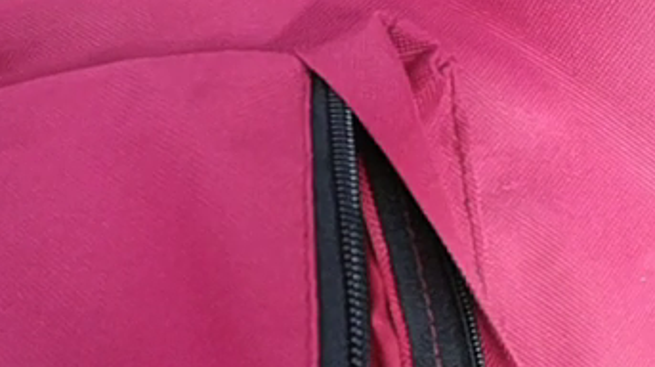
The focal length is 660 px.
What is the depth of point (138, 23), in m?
0.160
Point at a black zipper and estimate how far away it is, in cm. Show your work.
Location: (342, 280)
Endpoints: (319, 304), (369, 305)
Size in the image = sqrt((369 - 319)^2 + (305 - 304)^2) = 50 px
True size ≈ 1.0 cm
Depth = focal length * true size / size in the image = 660 * 1.0 / 50 = 13.2 cm
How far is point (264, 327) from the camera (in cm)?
12.6
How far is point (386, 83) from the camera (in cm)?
13.9
